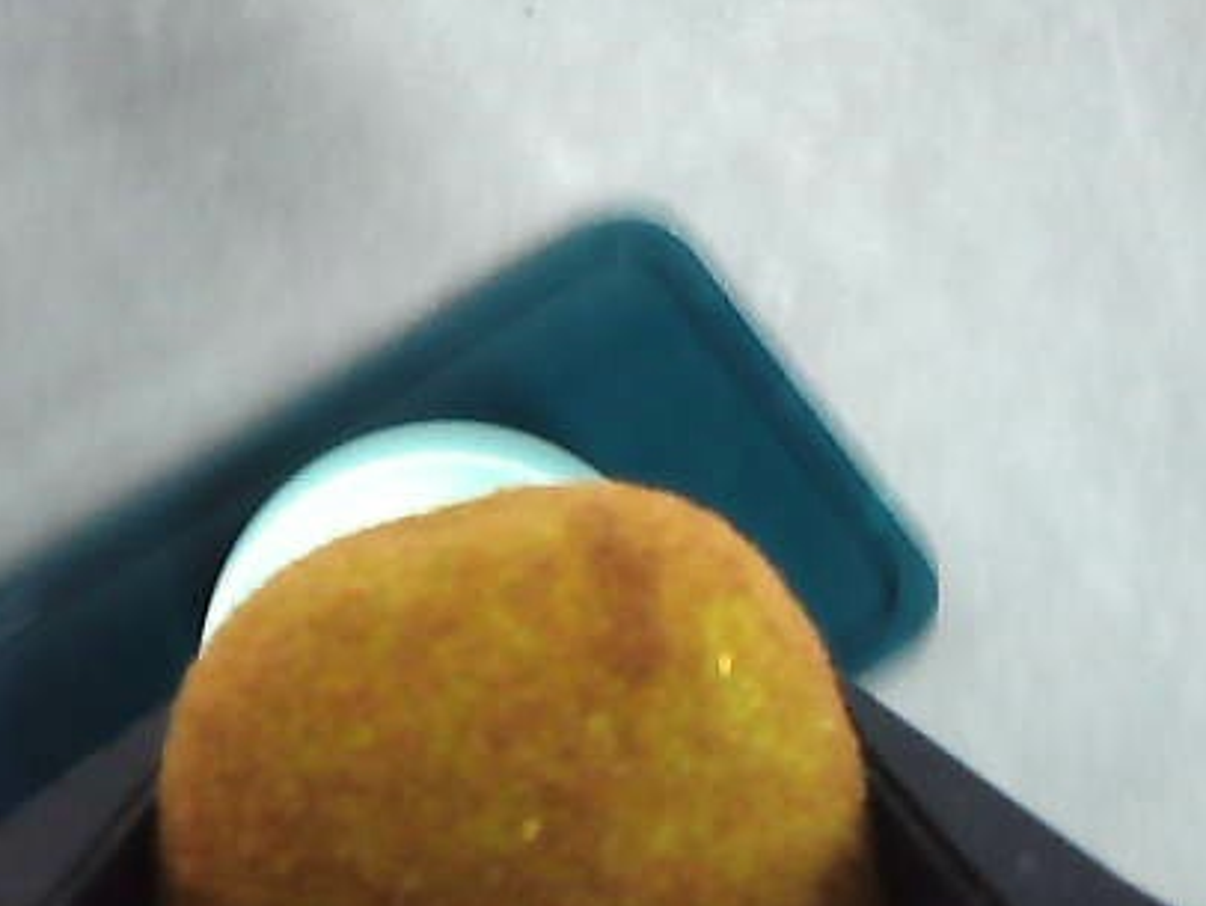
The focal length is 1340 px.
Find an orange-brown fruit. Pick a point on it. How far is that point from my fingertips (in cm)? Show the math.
Where the fingertips would meet: at (532, 723), depth ≈ 12.3 cm
Orange-brown fruit: at (515, 800), depth ≈ 9.0 cm
Forward = object depth - fingertip depth = 9.0 - 12.3 = -3.3 cm
Right of the fingertips ≈ -0.1 cm
Down from the fingertips ≈ -0.3 cm
Total distance = √(forward² + right² + down²) = √((-3.3)² + (-0.1)² + (-0.3)²) = 3.3 cm
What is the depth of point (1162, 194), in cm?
45.5
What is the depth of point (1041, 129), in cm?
45.7
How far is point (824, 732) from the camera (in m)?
0.101
